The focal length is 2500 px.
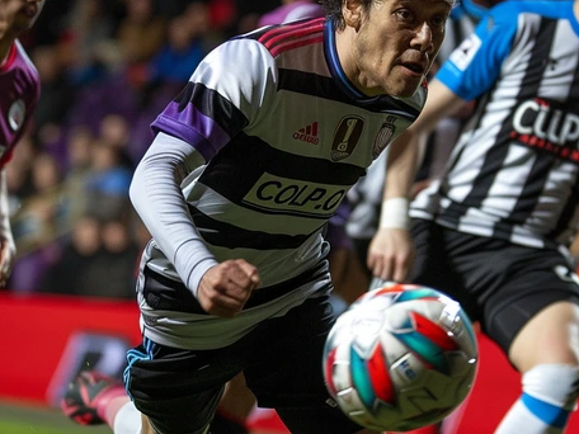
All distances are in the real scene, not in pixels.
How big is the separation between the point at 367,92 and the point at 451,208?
305 centimetres

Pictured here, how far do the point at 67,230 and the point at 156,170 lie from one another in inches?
765

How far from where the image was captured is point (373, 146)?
761cm

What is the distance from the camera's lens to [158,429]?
8.28 meters

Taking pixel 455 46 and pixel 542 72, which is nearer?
pixel 542 72

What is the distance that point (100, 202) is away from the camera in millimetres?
23680

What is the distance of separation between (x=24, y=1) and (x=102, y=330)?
374 inches

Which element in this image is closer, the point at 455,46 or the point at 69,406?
the point at 69,406

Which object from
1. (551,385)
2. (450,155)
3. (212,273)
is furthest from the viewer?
(450,155)

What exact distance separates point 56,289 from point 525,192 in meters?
13.4

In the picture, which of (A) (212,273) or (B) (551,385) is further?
(B) (551,385)

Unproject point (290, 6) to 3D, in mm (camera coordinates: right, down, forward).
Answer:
(3, -939, 11184)

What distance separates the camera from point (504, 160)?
10.1m

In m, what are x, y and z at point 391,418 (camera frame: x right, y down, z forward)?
(0.27, 0.54, 6.71)

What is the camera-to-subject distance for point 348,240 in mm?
12179

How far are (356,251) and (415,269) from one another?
1.80 m

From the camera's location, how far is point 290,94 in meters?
7.07

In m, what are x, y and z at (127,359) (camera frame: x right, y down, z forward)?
(-0.53, 0.47, 8.22)

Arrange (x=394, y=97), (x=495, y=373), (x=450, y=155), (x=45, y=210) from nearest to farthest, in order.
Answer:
1. (x=394, y=97)
2. (x=450, y=155)
3. (x=495, y=373)
4. (x=45, y=210)

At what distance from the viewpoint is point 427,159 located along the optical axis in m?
12.2

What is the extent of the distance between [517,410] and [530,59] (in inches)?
66.8

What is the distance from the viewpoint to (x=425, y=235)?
10365 millimetres

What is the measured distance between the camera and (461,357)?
265 inches
